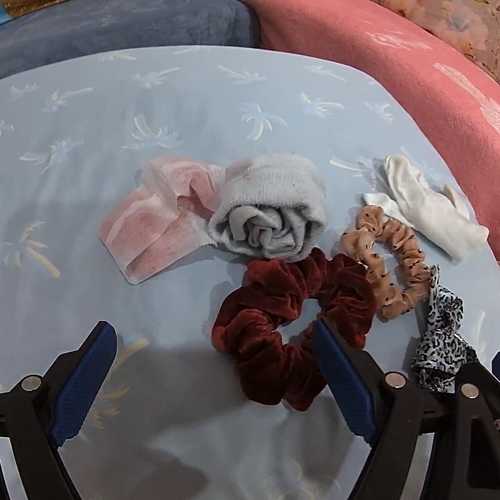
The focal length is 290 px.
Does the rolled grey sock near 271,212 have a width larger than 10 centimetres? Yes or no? no
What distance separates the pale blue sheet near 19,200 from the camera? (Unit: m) It's roughly 0.168 metres from the lens.
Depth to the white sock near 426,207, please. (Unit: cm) About 17.0 centimetres from the camera.
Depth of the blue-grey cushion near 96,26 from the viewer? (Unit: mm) 370 millimetres or so.
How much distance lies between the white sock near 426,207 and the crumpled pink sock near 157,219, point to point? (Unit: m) The distance is about 0.188 metres.
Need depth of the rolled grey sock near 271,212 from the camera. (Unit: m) It's 0.124 metres away.
